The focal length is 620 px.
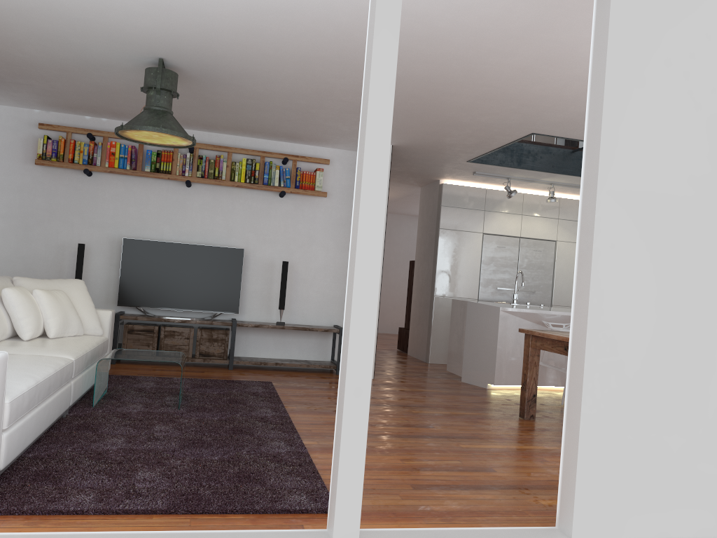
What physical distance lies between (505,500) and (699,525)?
939mm

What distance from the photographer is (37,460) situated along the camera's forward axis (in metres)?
3.01

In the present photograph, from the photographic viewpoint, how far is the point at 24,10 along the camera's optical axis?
3.82 meters

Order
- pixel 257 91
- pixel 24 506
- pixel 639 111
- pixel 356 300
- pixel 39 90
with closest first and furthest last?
pixel 356 300, pixel 639 111, pixel 24 506, pixel 257 91, pixel 39 90

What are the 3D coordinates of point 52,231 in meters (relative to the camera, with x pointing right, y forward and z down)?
(-3.15, 6.40, -0.39)

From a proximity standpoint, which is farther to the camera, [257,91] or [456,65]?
[257,91]

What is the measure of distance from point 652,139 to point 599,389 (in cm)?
93

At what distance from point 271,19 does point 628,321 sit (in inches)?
104

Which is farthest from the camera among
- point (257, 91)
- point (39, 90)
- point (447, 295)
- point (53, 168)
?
point (447, 295)

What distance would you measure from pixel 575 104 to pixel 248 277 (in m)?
3.80

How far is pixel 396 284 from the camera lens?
42.8ft

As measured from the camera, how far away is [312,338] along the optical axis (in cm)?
700

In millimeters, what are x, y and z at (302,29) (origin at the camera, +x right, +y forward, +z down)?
(-341, 3754, -1450)

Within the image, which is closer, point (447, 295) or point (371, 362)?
point (371, 362)

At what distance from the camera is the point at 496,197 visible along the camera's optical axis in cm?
857

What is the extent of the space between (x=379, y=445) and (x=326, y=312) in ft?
10.6

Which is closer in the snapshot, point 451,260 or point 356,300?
point 356,300

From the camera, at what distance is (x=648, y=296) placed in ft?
7.41

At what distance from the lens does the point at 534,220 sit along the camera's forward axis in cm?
870

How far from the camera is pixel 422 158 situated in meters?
7.23

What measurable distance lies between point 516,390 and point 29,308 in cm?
469

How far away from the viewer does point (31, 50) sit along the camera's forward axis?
14.9 ft

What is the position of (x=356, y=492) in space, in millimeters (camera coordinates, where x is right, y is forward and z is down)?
(-8, 2009, 724)
